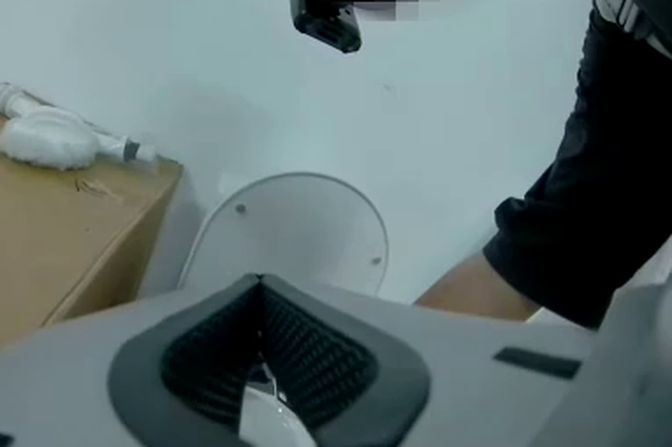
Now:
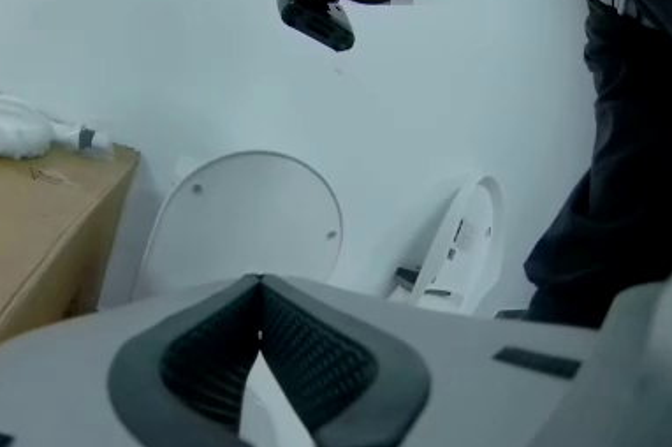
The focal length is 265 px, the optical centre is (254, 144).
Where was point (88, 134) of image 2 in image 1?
[134, 147]
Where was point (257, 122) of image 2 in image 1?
[302, 140]
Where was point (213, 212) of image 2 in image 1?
[256, 232]
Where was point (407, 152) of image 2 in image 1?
[456, 173]
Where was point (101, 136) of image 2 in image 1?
[145, 149]
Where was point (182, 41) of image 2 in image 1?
[227, 57]
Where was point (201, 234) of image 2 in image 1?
[242, 255]
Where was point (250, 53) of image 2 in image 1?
[296, 70]
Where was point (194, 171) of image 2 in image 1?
[238, 191]
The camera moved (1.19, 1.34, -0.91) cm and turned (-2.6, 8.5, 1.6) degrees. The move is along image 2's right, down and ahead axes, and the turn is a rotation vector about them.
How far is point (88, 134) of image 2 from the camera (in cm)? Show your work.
Match in image 1: (134, 147)
Lens distortion: too large to triangulate
Depth ≈ 49.8 cm
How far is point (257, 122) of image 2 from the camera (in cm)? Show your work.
Match in image 1: (302, 140)
Lens distortion: small
Without the rotation = (302, 140) rotated by (2.6, -8.5, -1.6) degrees = (262, 127)
Shift in x = 262 - 257 = 5 px, too small to triangulate
Depth ≈ 64.2 cm
